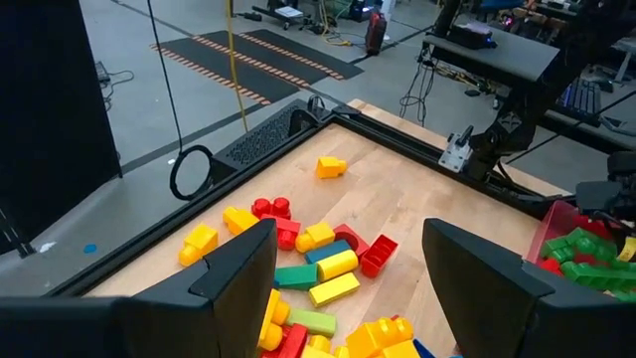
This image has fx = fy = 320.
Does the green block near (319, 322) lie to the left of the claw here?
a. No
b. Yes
b. Yes
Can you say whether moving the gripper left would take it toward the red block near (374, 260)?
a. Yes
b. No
b. No
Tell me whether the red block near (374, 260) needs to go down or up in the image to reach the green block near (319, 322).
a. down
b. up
a. down
